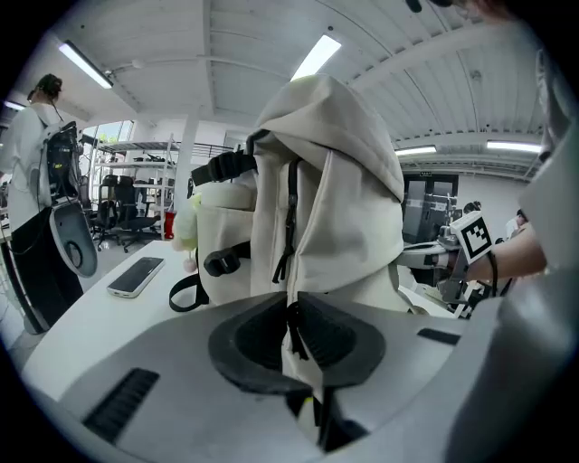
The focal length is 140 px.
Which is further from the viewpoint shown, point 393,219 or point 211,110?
point 211,110

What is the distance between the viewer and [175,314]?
157mm

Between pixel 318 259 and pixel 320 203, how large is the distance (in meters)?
0.06

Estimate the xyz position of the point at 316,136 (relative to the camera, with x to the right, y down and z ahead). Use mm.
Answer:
(21, -80, 104)

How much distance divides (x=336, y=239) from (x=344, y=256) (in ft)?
0.07

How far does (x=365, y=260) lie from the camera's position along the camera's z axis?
14.8 cm

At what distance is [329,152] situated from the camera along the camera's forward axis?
0.11 metres

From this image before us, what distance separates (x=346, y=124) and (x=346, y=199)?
0.07 meters

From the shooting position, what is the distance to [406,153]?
2076mm

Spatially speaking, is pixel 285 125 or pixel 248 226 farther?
pixel 248 226

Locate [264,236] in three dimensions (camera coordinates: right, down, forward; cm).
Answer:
(-2.8, 0.9, 14.1)

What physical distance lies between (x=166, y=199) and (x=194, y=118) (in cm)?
182.5

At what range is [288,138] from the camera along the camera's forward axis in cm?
11.8

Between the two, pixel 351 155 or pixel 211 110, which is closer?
pixel 351 155

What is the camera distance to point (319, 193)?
11.6 cm

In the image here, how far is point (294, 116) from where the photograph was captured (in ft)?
0.35

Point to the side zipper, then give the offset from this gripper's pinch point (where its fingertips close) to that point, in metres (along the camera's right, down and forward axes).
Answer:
(292,216), offset (-0.007, -0.065, 0.023)

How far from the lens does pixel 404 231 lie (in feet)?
12.26
